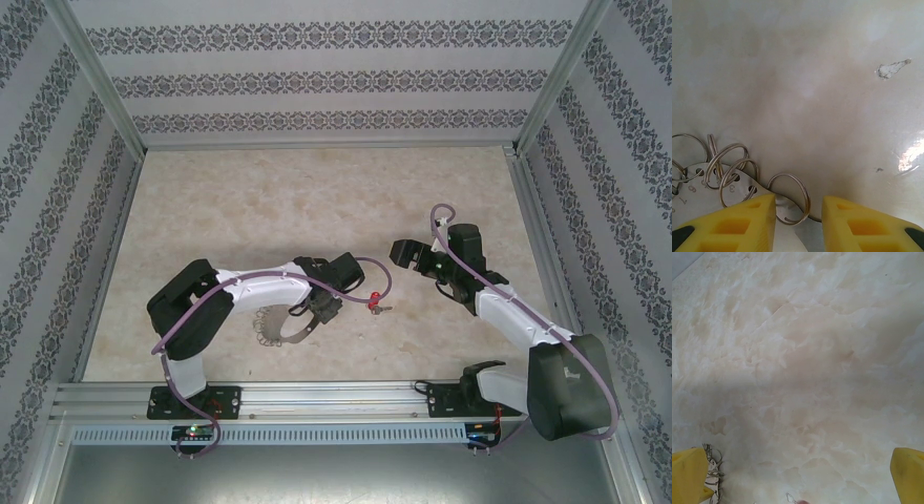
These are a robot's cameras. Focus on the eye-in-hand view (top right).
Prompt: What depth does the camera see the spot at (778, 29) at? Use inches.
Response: around 3.3 in

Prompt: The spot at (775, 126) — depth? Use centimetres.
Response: around 9.4 cm

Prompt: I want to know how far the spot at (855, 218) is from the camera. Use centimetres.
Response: around 7.2 cm

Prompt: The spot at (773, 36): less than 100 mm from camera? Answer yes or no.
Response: yes

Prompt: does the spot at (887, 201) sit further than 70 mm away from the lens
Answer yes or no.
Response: yes

